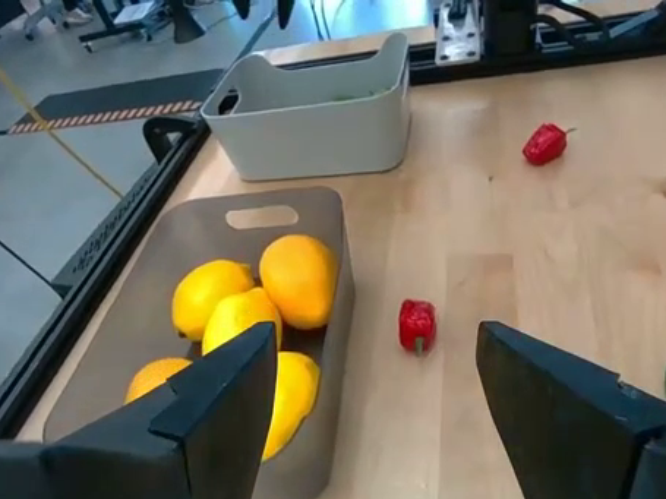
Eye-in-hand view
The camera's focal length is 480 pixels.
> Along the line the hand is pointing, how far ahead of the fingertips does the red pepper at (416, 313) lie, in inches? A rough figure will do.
around 7 in
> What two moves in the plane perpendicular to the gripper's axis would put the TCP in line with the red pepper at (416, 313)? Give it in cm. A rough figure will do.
4 cm to the right / 8 cm down
